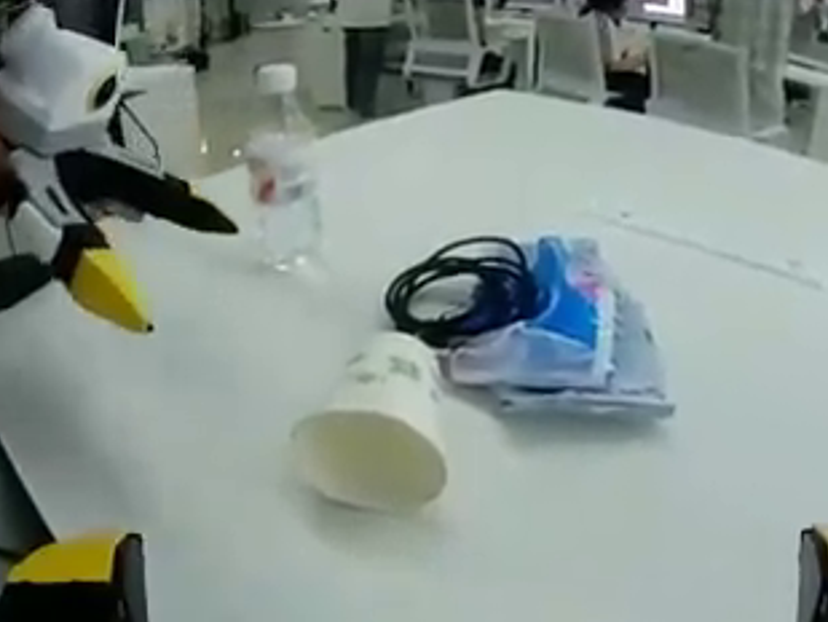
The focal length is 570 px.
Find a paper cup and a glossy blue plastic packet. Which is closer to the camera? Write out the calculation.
Paper cup: at (373, 424), depth ≈ 25.2 cm
Glossy blue plastic packet: at (561, 328), depth ≈ 34.5 cm
Comparison: 25.2 < 34.5
Answer: paper cup
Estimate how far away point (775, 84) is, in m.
2.219
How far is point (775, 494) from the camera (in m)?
0.278
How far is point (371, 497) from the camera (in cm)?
27.2
